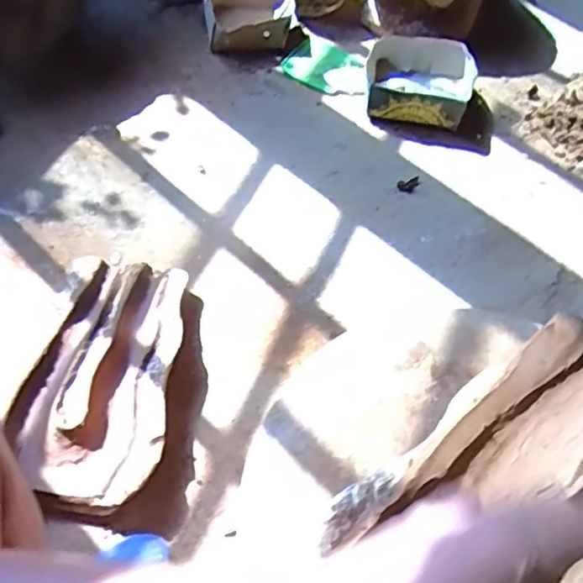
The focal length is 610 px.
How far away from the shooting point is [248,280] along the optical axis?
37.92 inches

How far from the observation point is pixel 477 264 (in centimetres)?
100.2

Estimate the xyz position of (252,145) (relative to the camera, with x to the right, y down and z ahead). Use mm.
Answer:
(-72, -270, 1131)

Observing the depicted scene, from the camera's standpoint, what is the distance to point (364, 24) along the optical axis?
1.31 meters

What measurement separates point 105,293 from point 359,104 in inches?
24.17

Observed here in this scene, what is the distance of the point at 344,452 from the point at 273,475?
0.06 metres

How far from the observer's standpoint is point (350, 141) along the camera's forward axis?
1125mm

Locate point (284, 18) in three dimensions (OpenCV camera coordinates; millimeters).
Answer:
(-15, -559, 1251)

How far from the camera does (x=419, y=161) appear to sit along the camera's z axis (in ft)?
3.70

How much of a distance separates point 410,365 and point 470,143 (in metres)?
0.70

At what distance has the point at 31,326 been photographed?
85.7cm

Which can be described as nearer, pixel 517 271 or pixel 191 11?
pixel 517 271

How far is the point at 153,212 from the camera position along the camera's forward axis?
1.03m

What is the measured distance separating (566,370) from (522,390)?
0.04 meters

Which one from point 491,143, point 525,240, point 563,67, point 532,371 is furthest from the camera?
point 563,67

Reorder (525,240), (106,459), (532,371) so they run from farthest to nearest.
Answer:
(525,240) > (106,459) > (532,371)

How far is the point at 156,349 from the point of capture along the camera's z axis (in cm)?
81.5

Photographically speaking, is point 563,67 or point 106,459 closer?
point 106,459

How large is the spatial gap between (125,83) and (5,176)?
0.964 feet

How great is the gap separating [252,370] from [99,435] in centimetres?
22.3

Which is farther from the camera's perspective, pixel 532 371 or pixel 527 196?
pixel 527 196

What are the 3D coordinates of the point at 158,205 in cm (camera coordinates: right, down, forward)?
(-22.6, -14.6, 103.6)

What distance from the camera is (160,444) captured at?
76.1cm
